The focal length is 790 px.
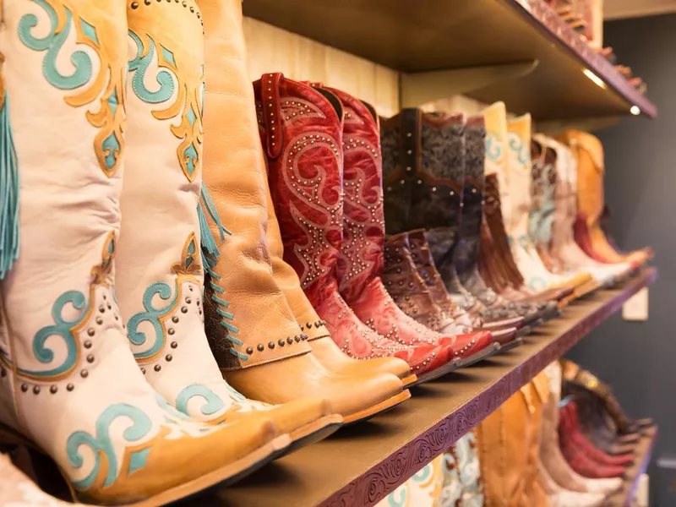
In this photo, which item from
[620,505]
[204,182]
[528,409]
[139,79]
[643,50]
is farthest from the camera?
[643,50]

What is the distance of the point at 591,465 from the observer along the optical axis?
2430 mm

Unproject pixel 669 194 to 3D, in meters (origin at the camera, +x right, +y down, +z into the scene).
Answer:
(1.44, -0.25, 3.44)

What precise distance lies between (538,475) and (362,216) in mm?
1255

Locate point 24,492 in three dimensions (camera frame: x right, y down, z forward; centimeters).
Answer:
(-20, 15, 50)

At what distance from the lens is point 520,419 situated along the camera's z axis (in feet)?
5.72

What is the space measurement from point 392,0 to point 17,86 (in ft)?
2.86

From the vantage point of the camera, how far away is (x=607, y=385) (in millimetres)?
3576

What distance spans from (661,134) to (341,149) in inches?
112

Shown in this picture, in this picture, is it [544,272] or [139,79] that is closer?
[139,79]

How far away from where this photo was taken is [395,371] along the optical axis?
0.84 meters

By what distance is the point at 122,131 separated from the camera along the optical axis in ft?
1.89

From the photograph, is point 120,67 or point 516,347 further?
point 516,347

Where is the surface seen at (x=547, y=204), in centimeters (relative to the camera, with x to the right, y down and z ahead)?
(57, -13, 216)

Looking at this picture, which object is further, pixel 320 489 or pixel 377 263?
pixel 377 263

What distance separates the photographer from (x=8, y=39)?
20.4 inches

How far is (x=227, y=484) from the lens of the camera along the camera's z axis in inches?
20.5

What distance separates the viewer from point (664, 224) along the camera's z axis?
346cm

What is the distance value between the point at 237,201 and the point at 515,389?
1.88ft

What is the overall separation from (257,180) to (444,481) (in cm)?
86

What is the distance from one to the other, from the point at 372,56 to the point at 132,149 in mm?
1120

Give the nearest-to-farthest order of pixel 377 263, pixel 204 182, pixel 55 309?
pixel 55 309
pixel 204 182
pixel 377 263

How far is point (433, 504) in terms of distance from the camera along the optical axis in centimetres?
126
